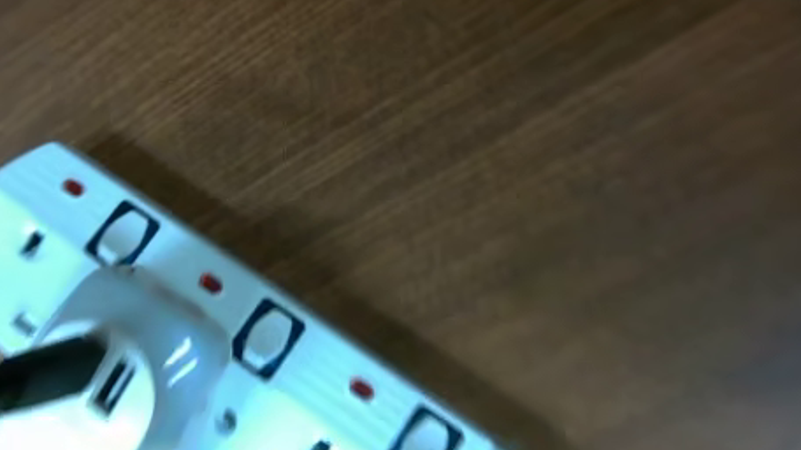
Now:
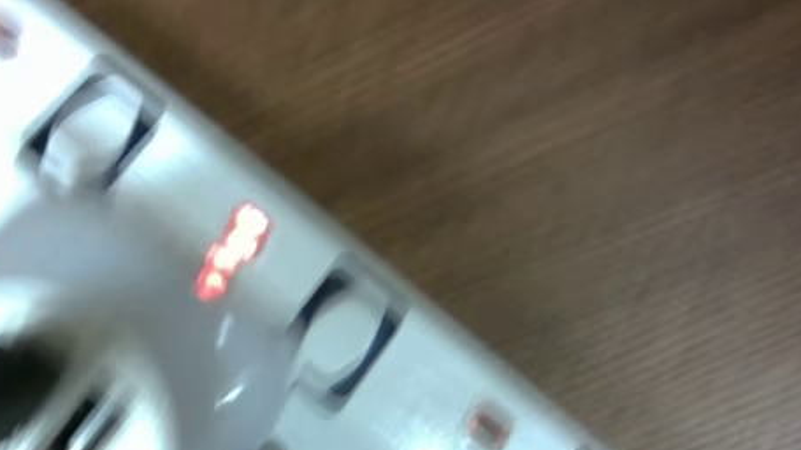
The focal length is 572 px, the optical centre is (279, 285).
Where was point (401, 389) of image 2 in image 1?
[305, 368]
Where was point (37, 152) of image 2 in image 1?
[93, 248]
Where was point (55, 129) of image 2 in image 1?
[102, 235]
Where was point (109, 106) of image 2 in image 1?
[133, 220]
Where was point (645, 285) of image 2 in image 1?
[475, 295]
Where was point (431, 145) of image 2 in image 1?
[328, 218]
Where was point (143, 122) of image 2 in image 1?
[150, 227]
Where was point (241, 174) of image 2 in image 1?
[206, 250]
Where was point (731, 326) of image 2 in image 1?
[536, 317]
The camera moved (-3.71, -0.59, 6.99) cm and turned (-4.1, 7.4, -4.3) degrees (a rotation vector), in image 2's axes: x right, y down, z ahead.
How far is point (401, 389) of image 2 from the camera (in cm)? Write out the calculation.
Same point in image 1: (305, 368)
Lens distortion: small
Without the rotation = (305, 368) rotated by (4.1, -7.4, 4.3) degrees = (226, 326)
Shift in x = 226 - 401 = -175 px
Pixels from centre = 226 - 279 = -53 px
Depth = (focal length × move right - pixels from centre × move ahead) / shift = (572 × (-3.71) - (-53) × 6.99) / (-175) = (-2122.12 - (-370.47)) / (-175) = -1751.65 / (-175) = 10.0 cm
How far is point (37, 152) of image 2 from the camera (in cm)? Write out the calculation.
Same point in image 1: (93, 248)
Lens distortion: small
Without the rotation = (93, 248) rotated by (4.1, -7.4, 4.3) degrees = (10, 186)
Shift in y = 186 - 152 = 34 px
Pixels from centre = 186 - 285 = -99 px
Depth = (focal length × move down - pixels from centre × move ahead) / shift = (572 × (-0.59) - (-99) × 6.99) / 34 = (-337.48 - (-692.01)) / 34 = 354.53 / 34 = 10.4 cm
